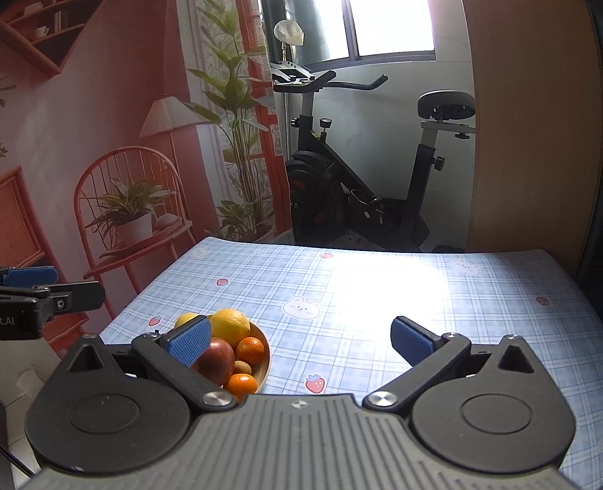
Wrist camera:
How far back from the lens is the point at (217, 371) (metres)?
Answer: Its depth is about 0.293 metres.
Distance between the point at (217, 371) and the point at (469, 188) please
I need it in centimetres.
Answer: Estimated: 125.7 centimetres.
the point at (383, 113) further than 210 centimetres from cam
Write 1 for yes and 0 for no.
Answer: 0
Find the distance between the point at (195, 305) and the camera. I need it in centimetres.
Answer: 49.6 centimetres or so.
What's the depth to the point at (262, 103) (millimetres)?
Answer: It's roughly 1103 millimetres from the lens.
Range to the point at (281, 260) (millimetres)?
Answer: Its depth is about 604 millimetres.
